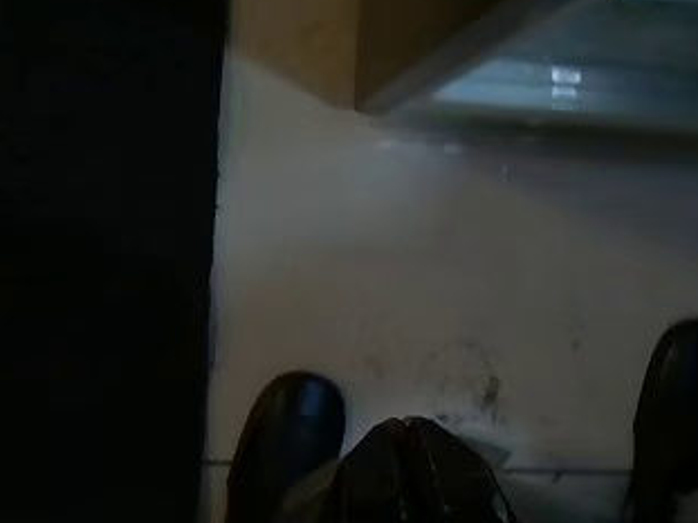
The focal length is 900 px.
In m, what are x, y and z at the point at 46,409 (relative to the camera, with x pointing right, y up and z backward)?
(-0.193, -0.094, -0.558)

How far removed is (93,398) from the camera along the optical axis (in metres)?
0.565

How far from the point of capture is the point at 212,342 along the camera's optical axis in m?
0.585

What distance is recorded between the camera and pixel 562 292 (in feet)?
2.054

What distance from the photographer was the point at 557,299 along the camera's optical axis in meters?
0.625

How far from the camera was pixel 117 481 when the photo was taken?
56.8cm

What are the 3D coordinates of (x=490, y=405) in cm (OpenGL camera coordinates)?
(9.8, -10.1, -61.9)

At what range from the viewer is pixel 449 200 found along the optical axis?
607 mm

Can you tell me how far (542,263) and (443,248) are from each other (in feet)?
0.236

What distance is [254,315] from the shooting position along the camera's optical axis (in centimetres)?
58.7

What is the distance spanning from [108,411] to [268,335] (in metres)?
0.114

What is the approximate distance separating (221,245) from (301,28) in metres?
0.149

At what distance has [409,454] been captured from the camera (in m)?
0.095

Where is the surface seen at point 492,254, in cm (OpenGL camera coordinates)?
(9.7, 0.4, -61.4)

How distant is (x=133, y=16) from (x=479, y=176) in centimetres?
24.4

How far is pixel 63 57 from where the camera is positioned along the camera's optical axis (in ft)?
1.828

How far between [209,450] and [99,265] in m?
0.140

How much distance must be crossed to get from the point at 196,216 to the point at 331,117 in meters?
0.108
